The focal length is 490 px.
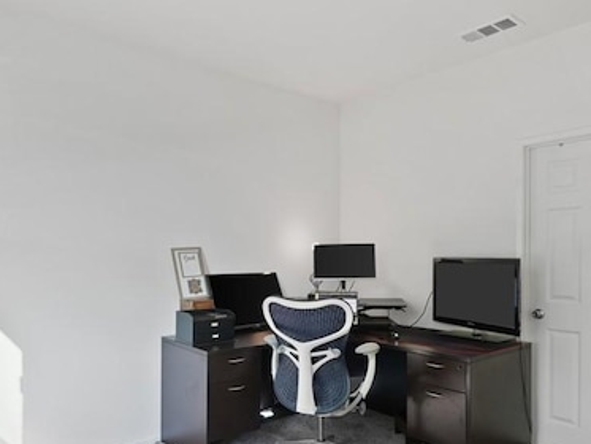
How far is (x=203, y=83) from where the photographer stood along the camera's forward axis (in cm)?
391

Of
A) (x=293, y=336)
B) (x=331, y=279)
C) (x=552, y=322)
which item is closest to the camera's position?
(x=293, y=336)

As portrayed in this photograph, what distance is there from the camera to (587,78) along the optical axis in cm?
342

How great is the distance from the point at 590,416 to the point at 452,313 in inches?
41.4

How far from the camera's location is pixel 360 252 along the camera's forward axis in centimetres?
419

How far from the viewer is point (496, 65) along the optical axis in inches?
152

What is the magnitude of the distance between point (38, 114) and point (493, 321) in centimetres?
324

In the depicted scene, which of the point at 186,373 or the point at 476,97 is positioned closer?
the point at 186,373

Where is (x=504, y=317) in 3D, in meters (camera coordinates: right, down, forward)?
(1.34, 0.63, 3.28)

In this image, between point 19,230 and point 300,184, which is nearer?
point 19,230

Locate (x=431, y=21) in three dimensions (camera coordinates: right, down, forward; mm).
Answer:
(853, -1271, 3334)

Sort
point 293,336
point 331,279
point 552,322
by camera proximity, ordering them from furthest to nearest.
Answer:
point 331,279
point 552,322
point 293,336

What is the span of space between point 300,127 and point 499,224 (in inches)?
76.4

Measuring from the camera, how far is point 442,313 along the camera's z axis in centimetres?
369

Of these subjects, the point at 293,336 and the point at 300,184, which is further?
the point at 300,184

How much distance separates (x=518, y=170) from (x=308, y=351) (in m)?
2.09

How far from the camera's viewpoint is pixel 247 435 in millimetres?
3520

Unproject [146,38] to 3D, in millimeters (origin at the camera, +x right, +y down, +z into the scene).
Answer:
(-1040, -1256, 3389)

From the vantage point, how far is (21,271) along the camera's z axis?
2.83 m

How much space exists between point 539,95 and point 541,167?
0.49 meters

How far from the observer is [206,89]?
3.93 metres

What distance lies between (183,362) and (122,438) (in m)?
0.71

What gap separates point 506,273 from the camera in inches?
131
